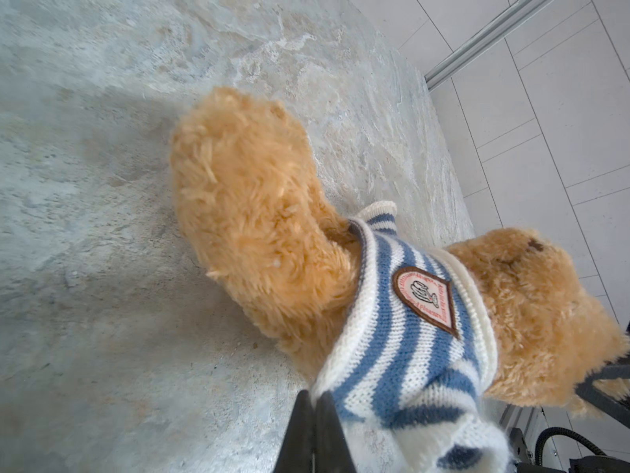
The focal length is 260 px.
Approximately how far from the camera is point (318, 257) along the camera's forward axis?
0.114 m

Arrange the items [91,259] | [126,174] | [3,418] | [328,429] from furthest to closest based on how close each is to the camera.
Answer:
[126,174]
[91,259]
[3,418]
[328,429]

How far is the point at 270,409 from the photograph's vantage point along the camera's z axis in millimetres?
166

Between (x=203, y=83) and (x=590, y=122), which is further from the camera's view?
(x=590, y=122)

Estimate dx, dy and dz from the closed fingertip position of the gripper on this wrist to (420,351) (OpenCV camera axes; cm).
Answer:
(4.7, -1.0, 2.0)

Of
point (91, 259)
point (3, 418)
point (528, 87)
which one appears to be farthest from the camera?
point (528, 87)

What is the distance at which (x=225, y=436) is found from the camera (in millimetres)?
144

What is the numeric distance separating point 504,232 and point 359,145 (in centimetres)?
21.7

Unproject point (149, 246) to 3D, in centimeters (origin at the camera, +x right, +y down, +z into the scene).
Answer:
(-9.5, 0.5, 14.9)

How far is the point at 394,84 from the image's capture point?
0.530m

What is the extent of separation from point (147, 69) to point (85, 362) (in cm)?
17.4

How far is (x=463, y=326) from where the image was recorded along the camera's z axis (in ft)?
0.428

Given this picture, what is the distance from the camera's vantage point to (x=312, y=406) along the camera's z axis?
8.0cm

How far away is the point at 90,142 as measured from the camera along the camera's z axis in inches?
5.78

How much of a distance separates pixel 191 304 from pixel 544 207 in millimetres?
728

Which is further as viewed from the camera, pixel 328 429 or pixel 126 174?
pixel 126 174

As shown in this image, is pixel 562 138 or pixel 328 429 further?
pixel 562 138

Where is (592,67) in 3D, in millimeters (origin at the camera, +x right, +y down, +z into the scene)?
(546, -310, 546)

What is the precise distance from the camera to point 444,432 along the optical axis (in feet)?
0.323

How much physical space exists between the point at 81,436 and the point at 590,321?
0.284 metres

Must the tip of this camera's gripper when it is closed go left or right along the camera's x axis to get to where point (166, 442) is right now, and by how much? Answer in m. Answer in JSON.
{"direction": "left", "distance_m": 0.073}

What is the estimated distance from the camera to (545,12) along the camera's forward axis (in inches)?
23.55

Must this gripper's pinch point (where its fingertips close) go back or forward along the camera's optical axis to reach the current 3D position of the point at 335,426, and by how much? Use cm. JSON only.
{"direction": "back", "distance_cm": 2.1}

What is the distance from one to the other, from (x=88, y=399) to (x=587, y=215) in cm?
78.8

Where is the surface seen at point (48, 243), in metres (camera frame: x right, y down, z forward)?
(-0.124, 0.003, 0.121)

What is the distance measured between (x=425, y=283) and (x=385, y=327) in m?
0.038

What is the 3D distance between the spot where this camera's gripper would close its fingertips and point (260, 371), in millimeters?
90
